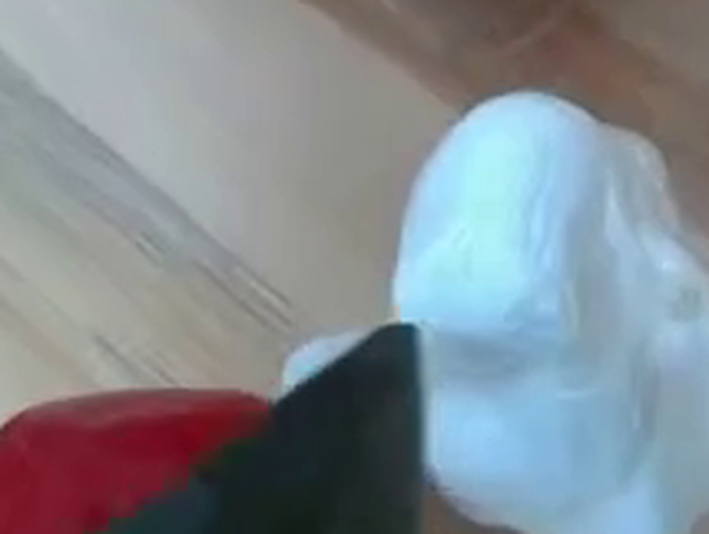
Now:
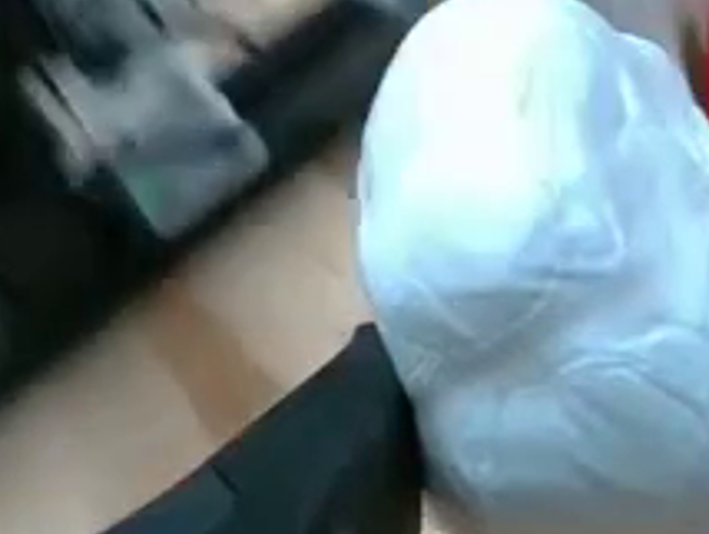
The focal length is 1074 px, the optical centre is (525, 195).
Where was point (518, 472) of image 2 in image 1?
moved
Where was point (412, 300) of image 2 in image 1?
moved
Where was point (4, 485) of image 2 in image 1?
out of view
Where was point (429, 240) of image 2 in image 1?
moved
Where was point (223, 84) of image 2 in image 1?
out of view
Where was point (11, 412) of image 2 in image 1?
out of view
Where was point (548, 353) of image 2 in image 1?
moved
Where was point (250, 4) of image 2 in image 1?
out of view
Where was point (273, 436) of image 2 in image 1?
on the gripper
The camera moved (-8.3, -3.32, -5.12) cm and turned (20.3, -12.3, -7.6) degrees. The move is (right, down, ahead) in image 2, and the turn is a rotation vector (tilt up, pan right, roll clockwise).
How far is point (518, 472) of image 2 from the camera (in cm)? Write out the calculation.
Match in image 1: it moved, so can't triangulate
Estimated depth ≈ 8.9 cm
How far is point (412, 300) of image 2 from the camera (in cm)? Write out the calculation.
Match in image 1: it moved, so can't triangulate
Estimated depth ≈ 8.8 cm
